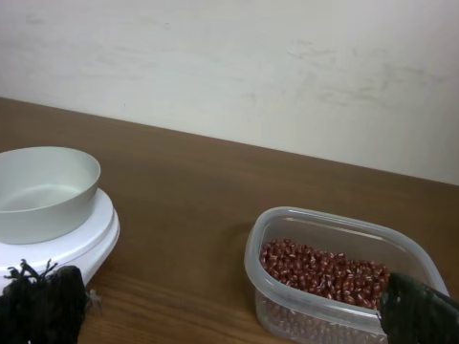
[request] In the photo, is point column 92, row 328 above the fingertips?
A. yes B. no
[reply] B
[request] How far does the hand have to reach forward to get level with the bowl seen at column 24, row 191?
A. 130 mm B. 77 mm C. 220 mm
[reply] C
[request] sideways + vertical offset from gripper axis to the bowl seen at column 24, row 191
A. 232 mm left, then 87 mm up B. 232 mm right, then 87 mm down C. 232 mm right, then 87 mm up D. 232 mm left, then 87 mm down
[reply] D
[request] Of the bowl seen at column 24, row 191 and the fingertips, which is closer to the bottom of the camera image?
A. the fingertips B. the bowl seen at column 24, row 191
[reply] A
